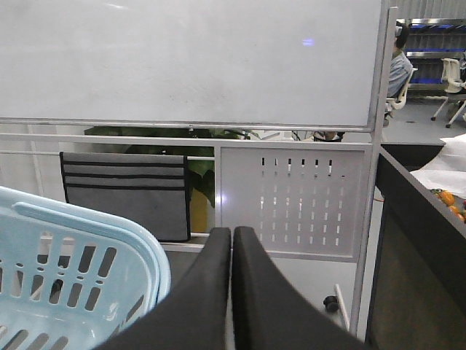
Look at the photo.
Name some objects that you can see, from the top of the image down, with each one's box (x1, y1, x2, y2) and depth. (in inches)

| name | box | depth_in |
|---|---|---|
| white plastic bag | [411, 134, 466, 198] | 39.5 |
| gray slatted panel | [221, 148, 366, 261] | 43.3 |
| light blue plastic basket | [0, 187, 170, 350] | 12.1 |

